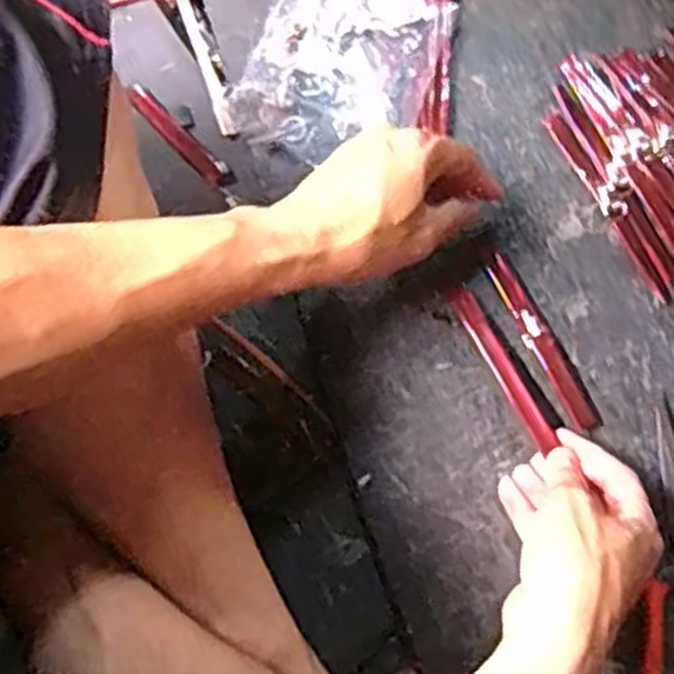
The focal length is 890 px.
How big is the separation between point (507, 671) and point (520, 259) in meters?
0.251

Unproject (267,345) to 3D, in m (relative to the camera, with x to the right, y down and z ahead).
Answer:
(-0.042, 0.004, 0.563)

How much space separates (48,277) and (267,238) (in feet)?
0.334

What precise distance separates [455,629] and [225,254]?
270 millimetres

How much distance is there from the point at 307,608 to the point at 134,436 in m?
0.167

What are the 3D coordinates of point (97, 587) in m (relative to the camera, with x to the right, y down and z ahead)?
(-0.120, 0.124, 0.474)

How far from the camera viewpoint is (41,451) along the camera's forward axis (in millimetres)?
458

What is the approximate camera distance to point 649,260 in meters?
0.551

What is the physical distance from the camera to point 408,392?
54.7 cm

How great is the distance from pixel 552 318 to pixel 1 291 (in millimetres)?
330

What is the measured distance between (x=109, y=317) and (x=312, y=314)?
192mm

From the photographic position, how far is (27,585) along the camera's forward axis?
0.460 meters

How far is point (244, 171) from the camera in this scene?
0.588 meters

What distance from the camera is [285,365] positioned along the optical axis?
56.2 centimetres

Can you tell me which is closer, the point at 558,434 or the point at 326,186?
the point at 326,186

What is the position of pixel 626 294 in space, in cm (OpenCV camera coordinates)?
(18.3, -2.7, 55.1)

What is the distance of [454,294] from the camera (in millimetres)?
551

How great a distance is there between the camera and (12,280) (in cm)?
35.6

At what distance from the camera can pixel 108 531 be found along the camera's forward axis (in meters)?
0.477
